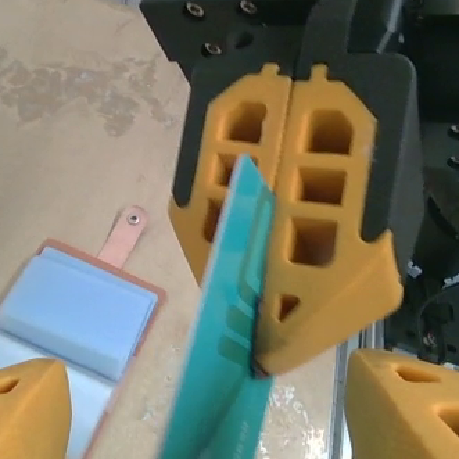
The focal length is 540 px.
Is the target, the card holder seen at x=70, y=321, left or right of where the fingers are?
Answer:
Left
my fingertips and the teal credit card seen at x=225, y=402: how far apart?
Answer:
Approximately 0.6 in
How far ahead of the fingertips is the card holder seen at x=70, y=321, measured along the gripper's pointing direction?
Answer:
Approximately 9.0 in
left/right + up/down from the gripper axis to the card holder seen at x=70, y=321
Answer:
Left by 3.6 in, down by 7.3 in
